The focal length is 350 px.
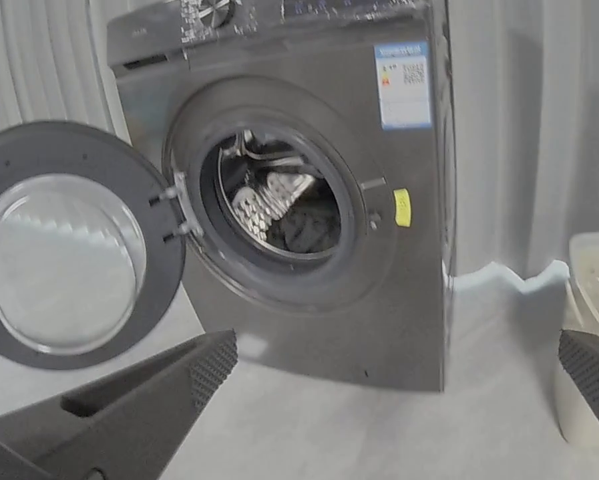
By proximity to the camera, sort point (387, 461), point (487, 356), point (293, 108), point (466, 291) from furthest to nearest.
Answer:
point (466, 291), point (487, 356), point (387, 461), point (293, 108)

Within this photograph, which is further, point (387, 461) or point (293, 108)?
point (387, 461)

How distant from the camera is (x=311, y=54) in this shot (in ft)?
1.363

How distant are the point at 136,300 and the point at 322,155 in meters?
0.441

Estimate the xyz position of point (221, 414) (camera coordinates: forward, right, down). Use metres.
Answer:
(0.814, -0.194, 0.409)

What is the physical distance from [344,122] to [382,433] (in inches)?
24.21

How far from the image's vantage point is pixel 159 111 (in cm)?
59.2

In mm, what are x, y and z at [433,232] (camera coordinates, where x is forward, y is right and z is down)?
(485, 193, -7)

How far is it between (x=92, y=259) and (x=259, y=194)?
1.613ft

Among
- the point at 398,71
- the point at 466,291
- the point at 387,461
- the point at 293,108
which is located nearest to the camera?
the point at 398,71

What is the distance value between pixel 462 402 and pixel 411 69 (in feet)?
2.218

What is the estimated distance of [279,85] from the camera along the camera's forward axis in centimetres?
46.7

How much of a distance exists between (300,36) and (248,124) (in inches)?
6.47

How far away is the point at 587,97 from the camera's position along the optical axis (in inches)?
23.28

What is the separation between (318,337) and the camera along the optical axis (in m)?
0.731

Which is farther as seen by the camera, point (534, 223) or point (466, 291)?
point (466, 291)

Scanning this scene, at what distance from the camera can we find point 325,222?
0.739 m

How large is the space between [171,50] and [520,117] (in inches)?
30.63

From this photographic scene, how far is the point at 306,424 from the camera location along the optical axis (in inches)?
29.39

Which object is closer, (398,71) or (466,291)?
(398,71)

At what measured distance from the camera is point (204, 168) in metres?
0.634

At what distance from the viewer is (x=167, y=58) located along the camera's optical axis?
1.713 ft

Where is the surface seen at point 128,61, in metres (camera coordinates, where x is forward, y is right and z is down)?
(0.556, -0.321, -0.297)
